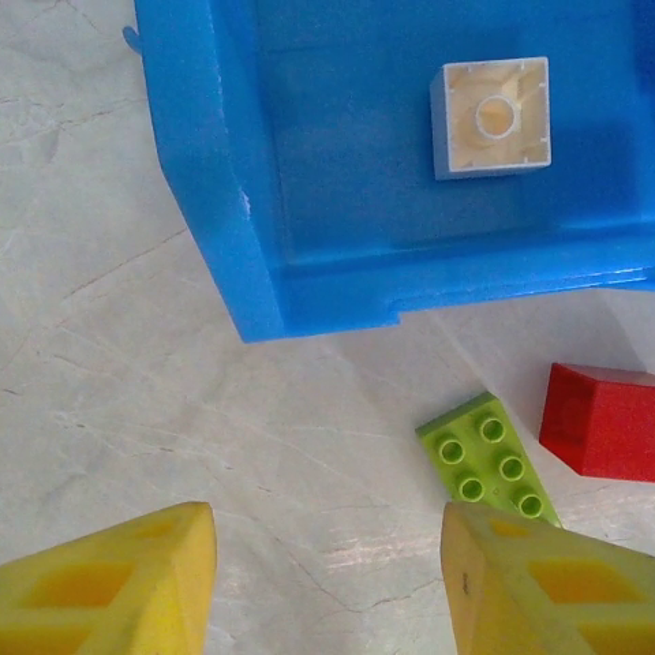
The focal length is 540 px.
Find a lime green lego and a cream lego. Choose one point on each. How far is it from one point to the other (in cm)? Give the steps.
Lime green lego: at (489, 452), depth ≈ 19.1 cm
Cream lego: at (491, 119), depth ≈ 16.2 cm
Difference across the image ≈ 10.8 cm
Depth difference = 19.1 - 16.2 = 2.9 cm
Distance = sqrt(difference across the image^2 + depth difference^2) = sqrt(10.8^2 + 2.9^2) = 11.2 cm
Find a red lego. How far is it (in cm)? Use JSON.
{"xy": [625, 425], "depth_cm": 16.9}
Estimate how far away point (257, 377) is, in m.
0.195
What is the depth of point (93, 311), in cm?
19.0
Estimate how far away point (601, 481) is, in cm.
20.4
